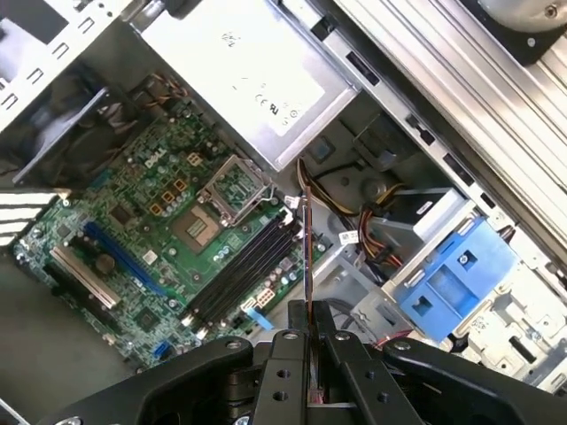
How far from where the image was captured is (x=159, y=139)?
1.223 ft

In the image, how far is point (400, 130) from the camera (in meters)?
0.24

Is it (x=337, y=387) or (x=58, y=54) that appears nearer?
(x=337, y=387)

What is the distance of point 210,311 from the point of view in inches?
14.91

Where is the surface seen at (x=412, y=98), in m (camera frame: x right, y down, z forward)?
(0.083, -0.076, 0.225)

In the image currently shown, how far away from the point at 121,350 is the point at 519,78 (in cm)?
54.2

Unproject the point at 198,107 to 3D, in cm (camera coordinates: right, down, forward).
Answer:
(-9.3, -11.8, 37.8)

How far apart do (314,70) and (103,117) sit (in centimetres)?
15.8

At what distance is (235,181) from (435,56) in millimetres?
266

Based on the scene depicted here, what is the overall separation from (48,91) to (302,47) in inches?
6.57

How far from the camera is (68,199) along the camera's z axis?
369 millimetres

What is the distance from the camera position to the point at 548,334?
0.25 metres

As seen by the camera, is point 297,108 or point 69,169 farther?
point 69,169

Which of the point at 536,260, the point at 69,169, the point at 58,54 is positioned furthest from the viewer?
the point at 69,169

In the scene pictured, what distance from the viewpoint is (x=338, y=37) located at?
224 mm

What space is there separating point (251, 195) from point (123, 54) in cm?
17.8

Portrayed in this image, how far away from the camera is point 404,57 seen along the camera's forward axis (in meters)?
0.39

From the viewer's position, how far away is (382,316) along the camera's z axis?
348 mm

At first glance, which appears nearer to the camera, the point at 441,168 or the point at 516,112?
the point at 441,168

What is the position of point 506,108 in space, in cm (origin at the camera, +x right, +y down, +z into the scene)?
(25.5, -12.4, 39.7)

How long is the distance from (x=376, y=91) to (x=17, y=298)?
374 mm

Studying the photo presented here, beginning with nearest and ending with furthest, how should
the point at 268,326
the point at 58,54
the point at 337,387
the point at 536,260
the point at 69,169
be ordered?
the point at 337,387 → the point at 58,54 → the point at 536,260 → the point at 69,169 → the point at 268,326

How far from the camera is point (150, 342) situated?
0.38 meters
